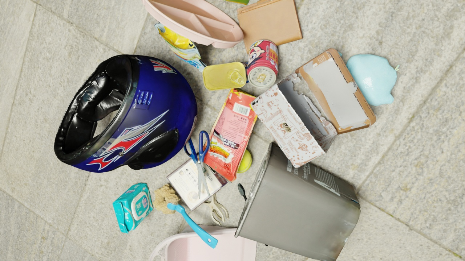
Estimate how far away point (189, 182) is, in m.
0.845
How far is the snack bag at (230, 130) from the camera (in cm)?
79.2
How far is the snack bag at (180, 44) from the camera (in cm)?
74.8
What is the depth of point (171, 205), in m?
0.864
